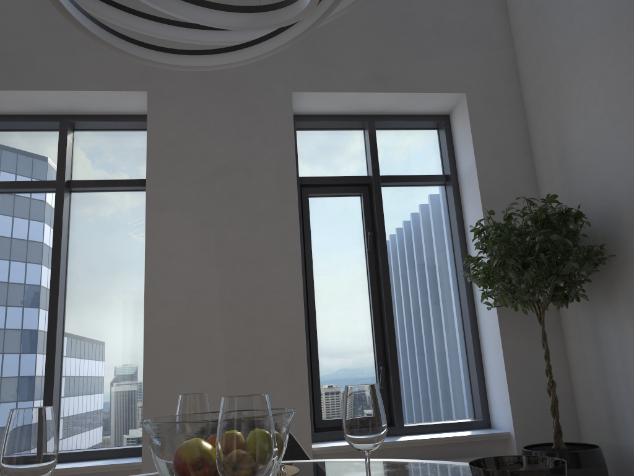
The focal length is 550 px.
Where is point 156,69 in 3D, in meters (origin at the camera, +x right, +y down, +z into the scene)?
(-1.12, -1.18, 3.84)

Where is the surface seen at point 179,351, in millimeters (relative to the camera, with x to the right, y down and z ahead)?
(-844, 699, 3378)

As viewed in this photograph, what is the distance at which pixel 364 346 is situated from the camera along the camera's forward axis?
399cm

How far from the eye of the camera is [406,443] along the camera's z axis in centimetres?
346

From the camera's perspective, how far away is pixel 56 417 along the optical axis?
141 inches

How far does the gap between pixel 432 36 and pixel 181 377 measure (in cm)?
305

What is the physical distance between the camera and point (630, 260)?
3046 mm

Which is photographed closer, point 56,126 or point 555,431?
point 555,431

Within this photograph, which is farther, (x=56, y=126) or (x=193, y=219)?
(x=56, y=126)

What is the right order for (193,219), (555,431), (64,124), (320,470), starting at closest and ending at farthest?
(320,470) → (555,431) → (193,219) → (64,124)

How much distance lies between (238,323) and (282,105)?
1558 mm

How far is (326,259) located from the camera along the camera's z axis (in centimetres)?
412

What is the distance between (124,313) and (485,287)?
2.43m

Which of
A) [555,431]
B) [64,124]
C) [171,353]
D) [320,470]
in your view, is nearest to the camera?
[320,470]

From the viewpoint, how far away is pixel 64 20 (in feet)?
12.6

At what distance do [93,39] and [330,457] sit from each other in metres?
2.90

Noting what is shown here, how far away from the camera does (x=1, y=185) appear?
3.90 metres

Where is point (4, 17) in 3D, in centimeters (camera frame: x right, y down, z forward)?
(-216, -153, 380)

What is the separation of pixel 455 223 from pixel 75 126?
2.96m

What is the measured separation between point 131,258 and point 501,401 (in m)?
2.75

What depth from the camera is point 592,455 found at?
2.91 meters

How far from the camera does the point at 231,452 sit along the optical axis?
0.70m
